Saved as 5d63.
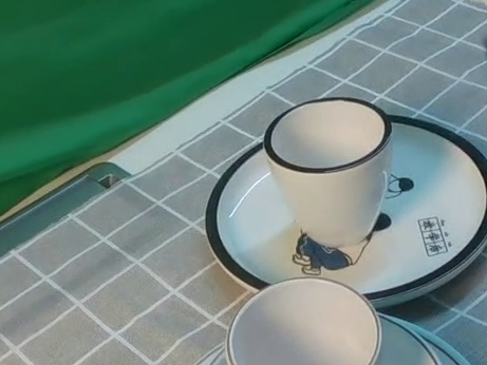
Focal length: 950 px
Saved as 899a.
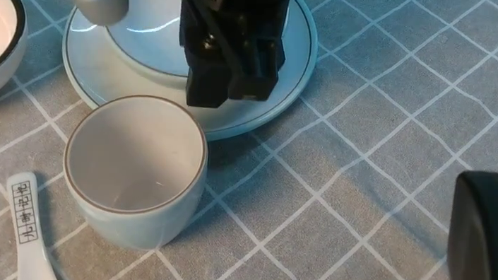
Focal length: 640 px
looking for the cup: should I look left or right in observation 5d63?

Right

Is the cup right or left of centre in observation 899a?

Left

